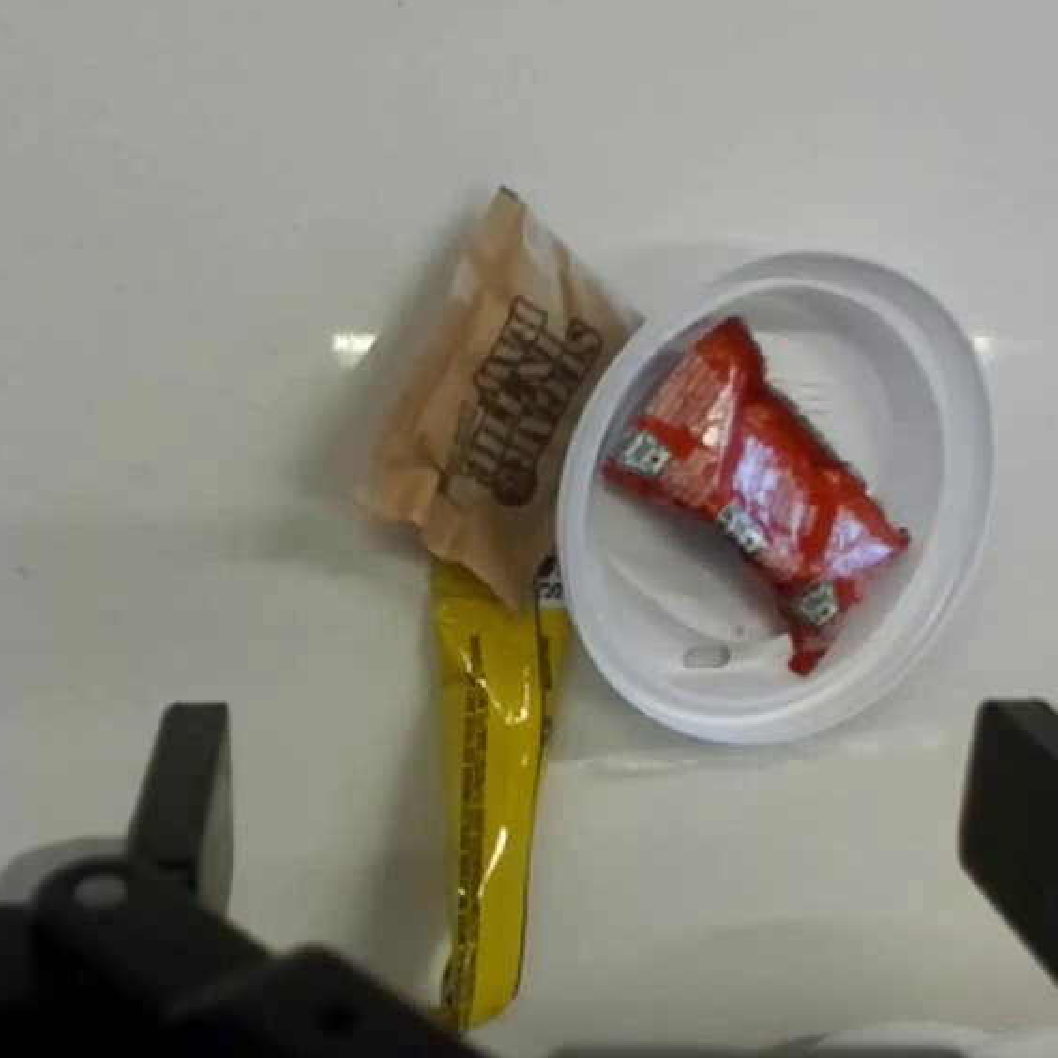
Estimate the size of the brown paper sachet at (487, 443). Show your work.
Physical size ≈ 5.9 cm
Edge pixels: (441, 557), (566, 249)
Apparent size = √((566 − 441)² + (557 − 249)²) = 332 px
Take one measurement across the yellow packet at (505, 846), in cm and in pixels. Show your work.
Physical size ≈ 7.5 cm
Edge pixels: (500, 600), (509, 1001)
Apparent size = √((509 − 500)² + (1001 − 600)²) = 401 px
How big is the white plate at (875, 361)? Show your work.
Physical size ≈ 9.1 cm
Edge pixels: (775, 257), (775, 741)
Apparent size = 741 − 257 = 484 px
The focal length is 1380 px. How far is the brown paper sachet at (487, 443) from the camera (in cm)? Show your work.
Distance = focal length × physical size ÷ apparent size = 1380 × 5.9 ÷ 332 = 24.5 cm
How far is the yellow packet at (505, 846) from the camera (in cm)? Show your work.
Distance = focal length × physical size ÷ apparent size = 1380 × 7.5 ÷ 401 = 25.8 cm
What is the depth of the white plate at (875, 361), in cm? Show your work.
Distance = focal length × physical size ÷ apparent size = 1380 × 9.1 ÷ 484 = 25.9 cm
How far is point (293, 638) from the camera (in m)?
0.25
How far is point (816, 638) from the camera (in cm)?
25.8
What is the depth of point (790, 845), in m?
0.29
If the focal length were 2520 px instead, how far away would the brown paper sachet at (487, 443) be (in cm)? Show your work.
Distance = focal length × physical size ÷ apparent size = 2520 × 5.9 ÷ 332 = 44.8 cm
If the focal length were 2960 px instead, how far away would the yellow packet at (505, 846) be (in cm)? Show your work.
Distance = focal length × physical size ÷ apparent size = 2960 × 7.5 ÷ 401 = 55.4 cm
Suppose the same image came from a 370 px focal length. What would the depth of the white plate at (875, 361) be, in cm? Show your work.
Distance = focal length × physical size ÷ apparent size = 370 × 9.1 ÷ 484 = 7.0 cm
